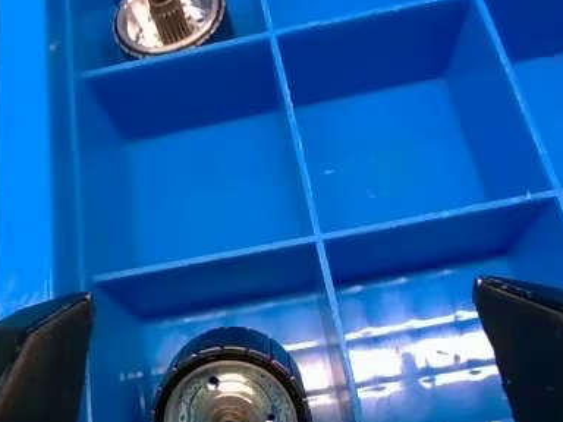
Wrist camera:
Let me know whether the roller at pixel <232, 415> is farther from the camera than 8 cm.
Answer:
Yes
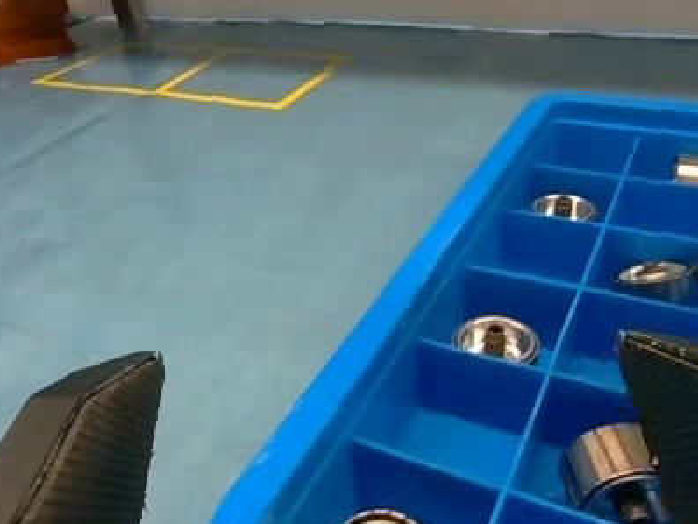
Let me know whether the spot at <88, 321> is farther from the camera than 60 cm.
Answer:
No
